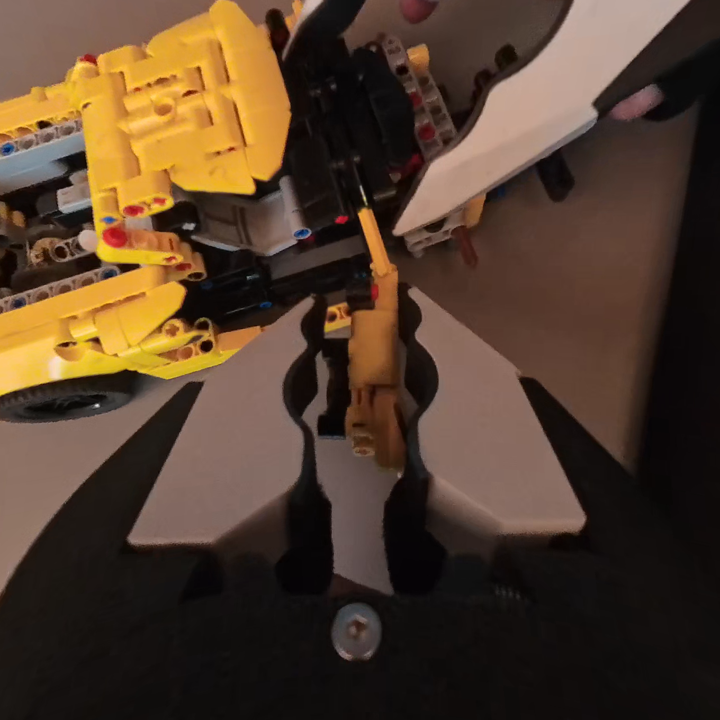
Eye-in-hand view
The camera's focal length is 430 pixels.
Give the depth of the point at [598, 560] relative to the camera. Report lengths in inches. about 2.4 inches
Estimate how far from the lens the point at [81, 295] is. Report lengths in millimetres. about 136 millimetres
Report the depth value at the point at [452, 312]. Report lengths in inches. about 6.7 inches
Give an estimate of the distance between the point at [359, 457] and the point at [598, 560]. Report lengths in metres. about 0.110 metres
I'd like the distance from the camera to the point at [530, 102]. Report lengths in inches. about 4.1 inches
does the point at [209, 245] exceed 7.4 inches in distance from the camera no
